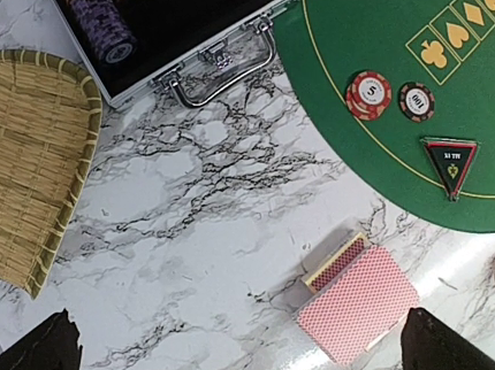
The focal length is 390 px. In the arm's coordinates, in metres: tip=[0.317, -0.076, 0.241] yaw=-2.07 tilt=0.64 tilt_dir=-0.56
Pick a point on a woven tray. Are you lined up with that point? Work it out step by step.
Woven tray: pixel (24, 113)
Where the gripper would land if lowered straight down: (228, 256)
Error right in the picture ≈ -0.195 m
Error up in the picture ≈ 0.130 m
Picture right, in the arm's axes = (cos(yaw), sin(yaw)) = (cos(-2.07), sin(-2.07)) = (-0.479, -0.878)
Picture up, in the arm's axes = (-sin(yaw), cos(yaw)) = (0.878, -0.479)
Move = error right × picture right + error up × picture up = -0.195 × (-0.479, -0.878) + 0.130 × (0.878, -0.479) = (0.208, 0.109) m
Target = tip + move = (0.317, -0.076) + (0.208, 0.109) = (0.525, 0.033) m
Length of the move = √(0.208² + 0.109²) = 0.235 m
Lined up (within 0.02 m)? 0.235 ≥ 0.02, so no
